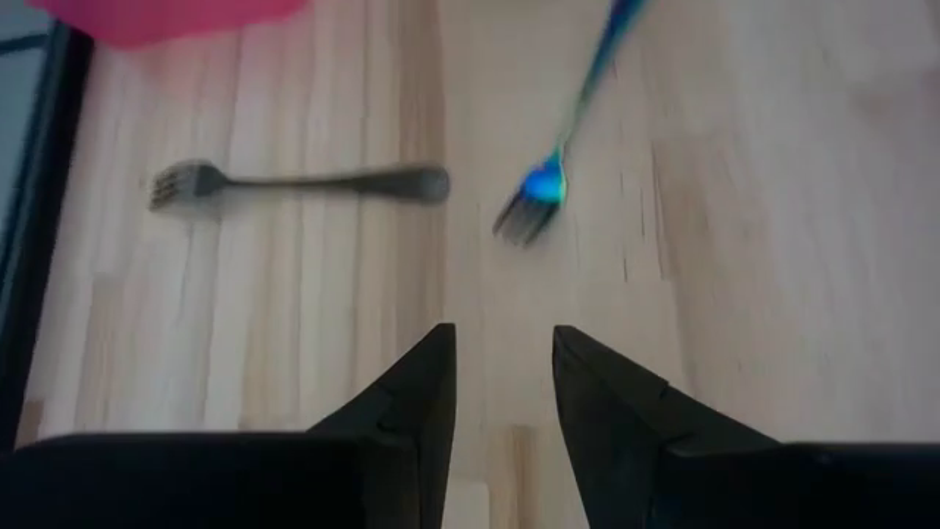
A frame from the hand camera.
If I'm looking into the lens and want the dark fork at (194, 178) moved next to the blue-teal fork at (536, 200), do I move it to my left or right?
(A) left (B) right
A
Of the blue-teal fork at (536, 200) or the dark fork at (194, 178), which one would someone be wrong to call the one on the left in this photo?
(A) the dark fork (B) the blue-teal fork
B
